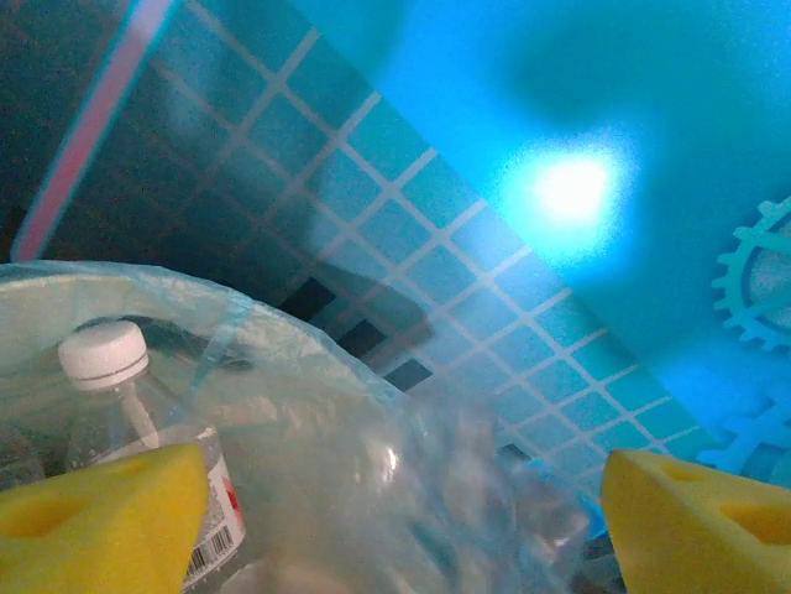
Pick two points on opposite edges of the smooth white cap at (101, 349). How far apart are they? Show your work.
Physical span: about 2.6 cm
Edge pixels: (92, 326), (116, 385)
Span in pixels = sqrt((116 - 92)^2 + (385 - 326)^2) = 64 px
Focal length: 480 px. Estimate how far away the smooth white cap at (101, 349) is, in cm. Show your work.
Depth = focal length * physical span / span in pixels = 480 * 2.6 / 64 = 19.5 cm
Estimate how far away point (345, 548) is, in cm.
24.5
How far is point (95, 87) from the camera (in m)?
0.236
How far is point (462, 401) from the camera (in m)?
0.337
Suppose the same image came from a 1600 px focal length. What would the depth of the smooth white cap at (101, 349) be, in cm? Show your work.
Depth = focal length * physical span / span in pixels = 1600 * 2.6 / 64 = 65.0 cm
